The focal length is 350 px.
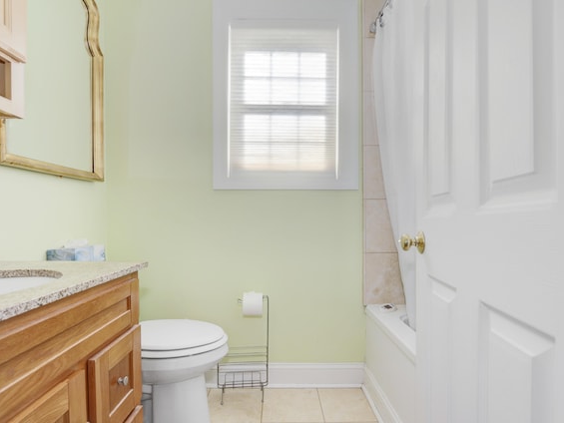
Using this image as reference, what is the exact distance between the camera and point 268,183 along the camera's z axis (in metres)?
1.99

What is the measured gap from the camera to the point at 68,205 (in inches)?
63.2

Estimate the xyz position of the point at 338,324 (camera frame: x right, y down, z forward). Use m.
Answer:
(0.33, 0.66, 2.03)

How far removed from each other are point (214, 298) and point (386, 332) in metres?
0.95

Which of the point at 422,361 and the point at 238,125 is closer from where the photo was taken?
the point at 422,361

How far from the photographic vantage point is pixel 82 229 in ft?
5.64

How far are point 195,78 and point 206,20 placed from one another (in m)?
0.34

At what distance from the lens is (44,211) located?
4.70 feet

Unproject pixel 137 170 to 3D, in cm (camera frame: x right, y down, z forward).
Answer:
(-83, -24, 196)

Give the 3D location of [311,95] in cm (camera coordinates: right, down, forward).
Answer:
(17, -68, 202)

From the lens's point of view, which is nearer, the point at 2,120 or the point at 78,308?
the point at 78,308

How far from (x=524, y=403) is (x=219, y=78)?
1910 mm

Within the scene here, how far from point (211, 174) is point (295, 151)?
0.51 m

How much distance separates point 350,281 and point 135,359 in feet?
4.27

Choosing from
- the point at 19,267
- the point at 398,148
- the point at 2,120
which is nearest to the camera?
the point at 19,267

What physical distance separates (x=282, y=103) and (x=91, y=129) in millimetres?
1041

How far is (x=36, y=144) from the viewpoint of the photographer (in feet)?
4.43

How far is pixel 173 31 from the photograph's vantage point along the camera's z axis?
1.96 meters

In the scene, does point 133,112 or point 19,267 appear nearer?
point 19,267

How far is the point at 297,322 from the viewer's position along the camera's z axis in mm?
2016

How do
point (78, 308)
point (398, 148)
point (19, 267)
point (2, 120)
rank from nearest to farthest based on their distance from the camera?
point (78, 308) < point (19, 267) < point (2, 120) < point (398, 148)

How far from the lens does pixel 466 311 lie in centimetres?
75

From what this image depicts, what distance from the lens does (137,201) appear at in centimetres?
196
